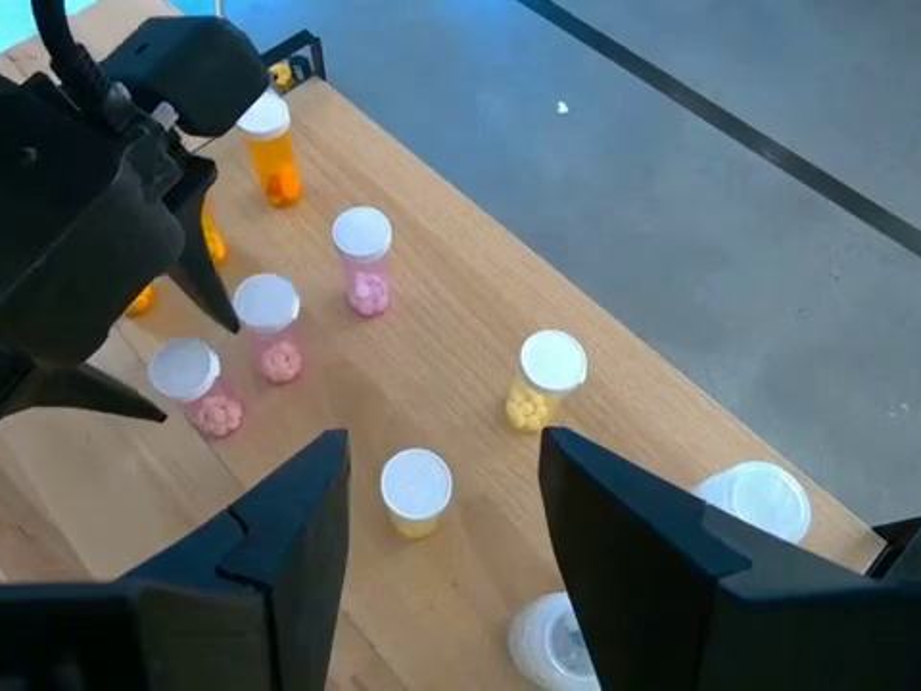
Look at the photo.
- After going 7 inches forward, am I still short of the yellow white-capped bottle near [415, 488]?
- no
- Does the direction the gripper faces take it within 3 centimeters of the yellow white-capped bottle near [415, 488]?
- no
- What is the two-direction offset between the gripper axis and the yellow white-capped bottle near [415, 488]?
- 0.1 inches left and 2.9 inches down
